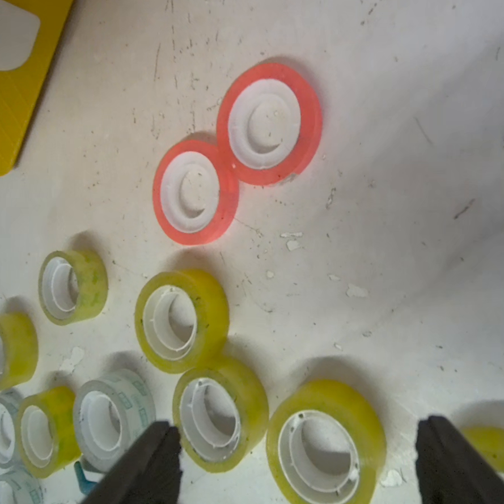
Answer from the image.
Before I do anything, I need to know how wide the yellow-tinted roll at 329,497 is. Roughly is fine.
Approx. 5cm
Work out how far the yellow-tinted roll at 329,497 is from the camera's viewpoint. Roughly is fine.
Approx. 16cm
